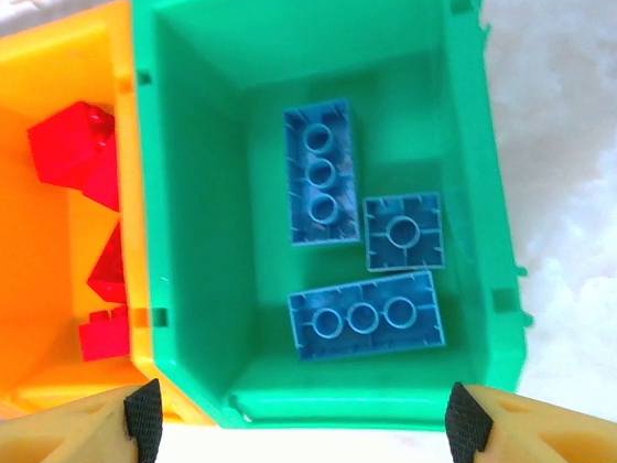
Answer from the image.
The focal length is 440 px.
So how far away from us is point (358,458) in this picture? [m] Around 0.209 m.
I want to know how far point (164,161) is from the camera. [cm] Around 15.9 cm.
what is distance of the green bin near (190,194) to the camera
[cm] Around 17.2 cm.
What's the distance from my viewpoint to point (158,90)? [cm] Around 16.1 cm.
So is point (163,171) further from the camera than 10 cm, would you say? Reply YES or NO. YES.
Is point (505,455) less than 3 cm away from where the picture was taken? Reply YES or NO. NO.
